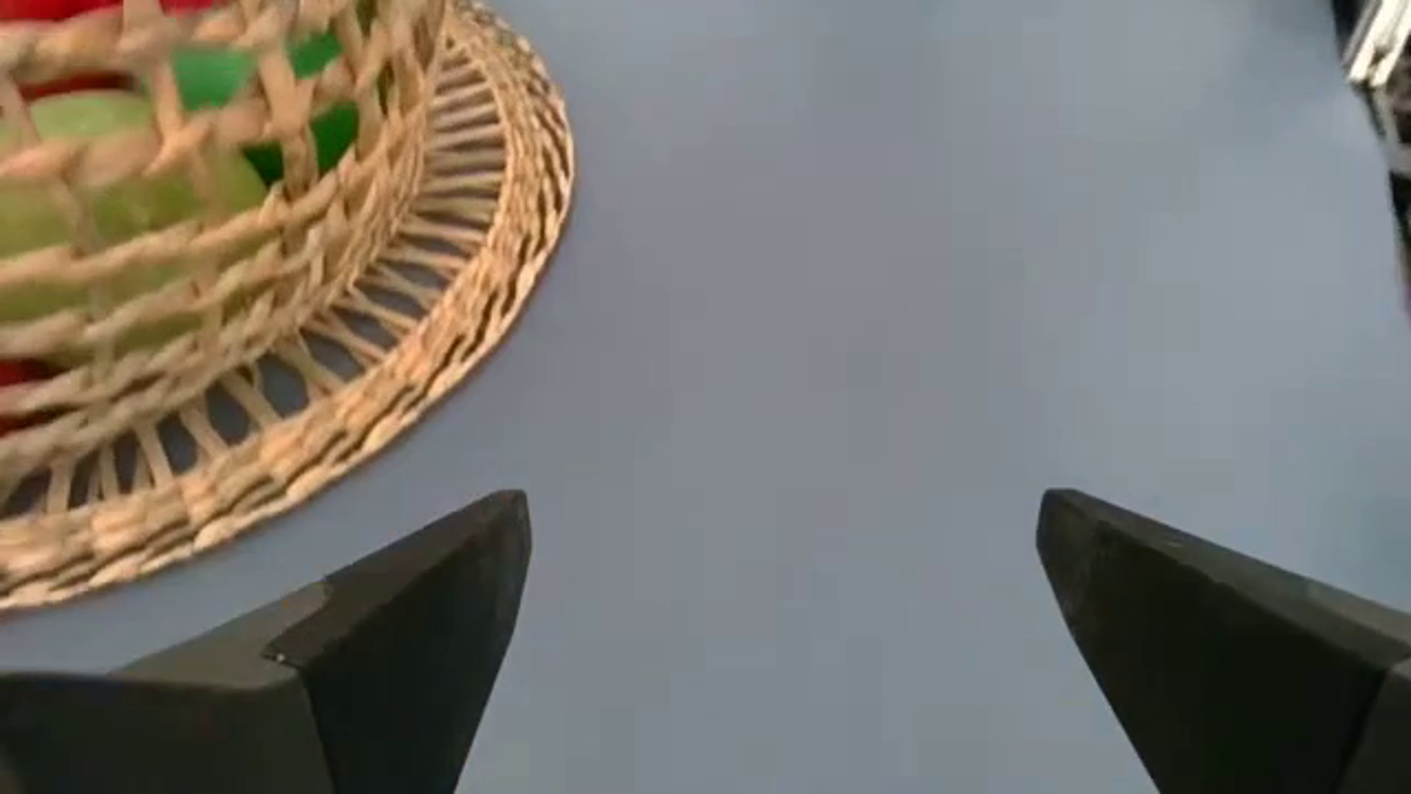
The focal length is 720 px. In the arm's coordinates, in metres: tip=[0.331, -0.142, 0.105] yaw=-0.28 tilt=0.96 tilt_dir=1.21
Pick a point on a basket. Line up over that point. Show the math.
Basket: pixel (228, 417)
Going straight down, the gripper lands at: (699, 699)
Offset right in the image: about -0.160 m
Offset up in the image: about 0.083 m
Image right, in the arm's axes = (cos(yaw), sin(yaw)) = (cos(-0.28), sin(-0.28)) = (0.961, -0.276)
Image up, in the arm's axes = (-sin(yaw), cos(yaw)) = (0.276, 0.961)
Move = offset right * image right + offset up * image up = -0.160 * (0.961, -0.276) + 0.083 * (0.276, 0.961) = (-0.131, 0.124) m
Target = tip + move = (0.331, -0.142) + (-0.131, 0.124) = (0.200, -0.018) m
Length of the move = sqrt((-0.131)^2 + 0.124^2) = 0.180 m
Lined up before moving (within 0.02 m)? 0.180 >= 0.02, so no
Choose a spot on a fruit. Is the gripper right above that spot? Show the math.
Fruit: pixel (139, 206)
Going straight down, the gripper lands at: (699, 699)
Offset right in the image: about -0.134 m
Offset up in the image: about 0.075 m
Image right, in the arm's axes = (cos(yaw), sin(yaw)) = (cos(-0.28), sin(-0.28)) = (0.961, -0.276)
Image up, in the arm's axes = (-sin(yaw), cos(yaw)) = (0.276, 0.961)
Move = offset right * image right + offset up * image up = -0.134 * (0.961, -0.276) + 0.075 * (0.276, 0.961) = (-0.108, 0.109) m
Target = tip + move = (0.331, -0.142) + (-0.108, 0.109) = (0.223, -0.033) m
Length of the move = sqrt((-0.108)^2 + 0.109^2) = 0.153 m
Lined up (within 0.02 m)? 0.153 >= 0.02, so no
